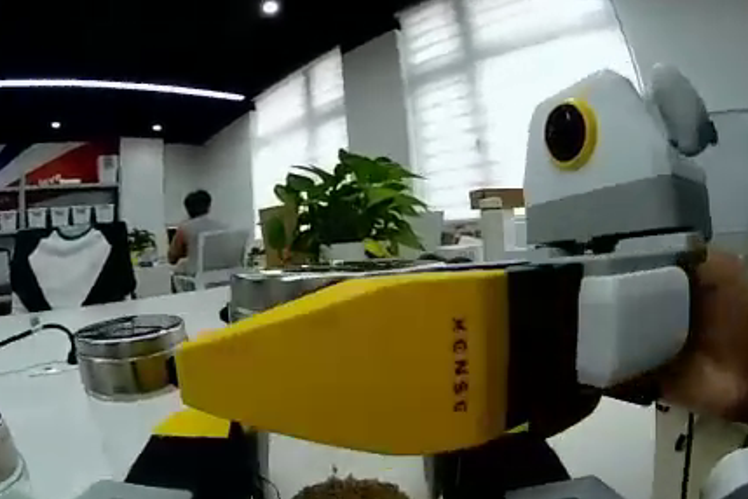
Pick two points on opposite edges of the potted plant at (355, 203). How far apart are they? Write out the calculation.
True span ≈ 35.9 cm
Edge pixels: (290, 207), (421, 201)
Span in the image = √((421 − 290)² + (207 − 201)²) = 131 px
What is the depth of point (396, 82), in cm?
262.6
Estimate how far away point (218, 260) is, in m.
2.50
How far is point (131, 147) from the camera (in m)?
4.33
